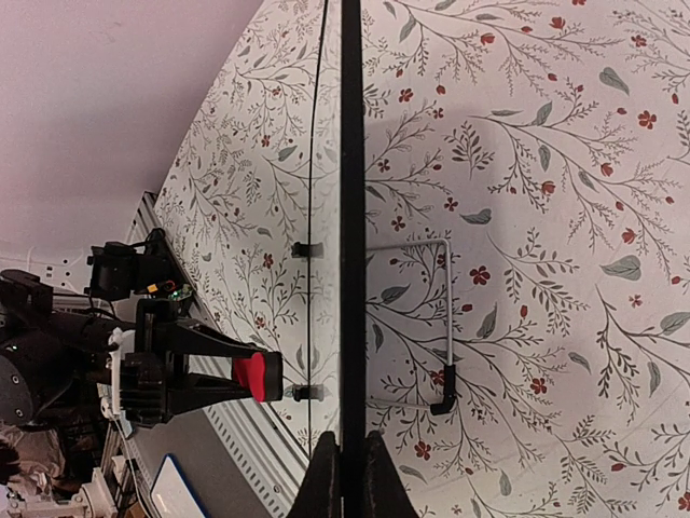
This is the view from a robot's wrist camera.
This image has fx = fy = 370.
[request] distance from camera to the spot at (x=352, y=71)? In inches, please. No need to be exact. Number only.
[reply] 3
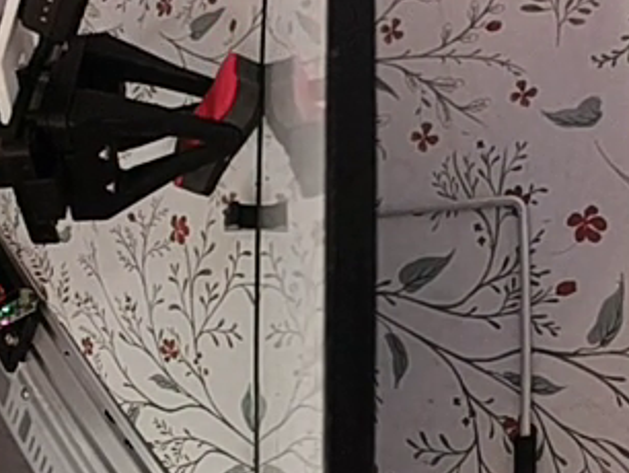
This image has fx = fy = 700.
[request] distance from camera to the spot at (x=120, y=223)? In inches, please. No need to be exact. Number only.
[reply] 19
